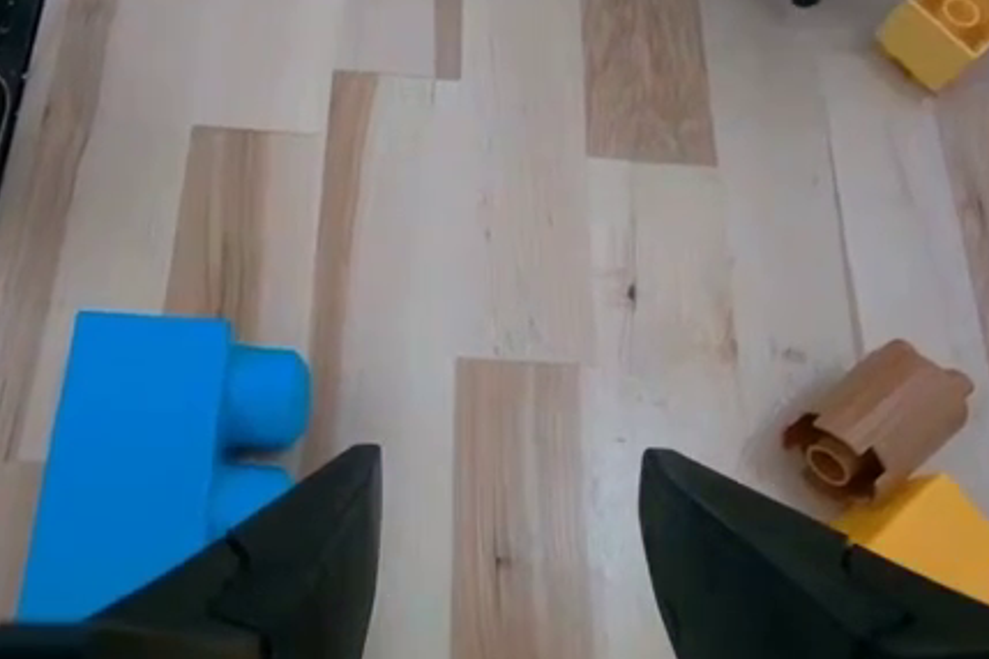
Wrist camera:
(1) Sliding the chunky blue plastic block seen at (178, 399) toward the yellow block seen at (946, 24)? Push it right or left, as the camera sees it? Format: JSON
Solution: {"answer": "right"}
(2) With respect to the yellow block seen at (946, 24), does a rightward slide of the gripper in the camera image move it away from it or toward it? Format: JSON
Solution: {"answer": "toward it"}
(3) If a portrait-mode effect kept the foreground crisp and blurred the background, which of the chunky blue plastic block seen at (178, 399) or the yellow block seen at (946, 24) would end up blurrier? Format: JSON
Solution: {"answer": "the yellow block"}
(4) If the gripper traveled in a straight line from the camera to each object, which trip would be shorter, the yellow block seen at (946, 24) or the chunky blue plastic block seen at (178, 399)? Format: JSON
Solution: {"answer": "the chunky blue plastic block"}
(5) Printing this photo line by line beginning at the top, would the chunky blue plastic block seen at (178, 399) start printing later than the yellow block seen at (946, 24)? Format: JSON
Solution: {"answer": "yes"}
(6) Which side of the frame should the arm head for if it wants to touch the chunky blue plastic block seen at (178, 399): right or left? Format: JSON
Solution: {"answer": "left"}
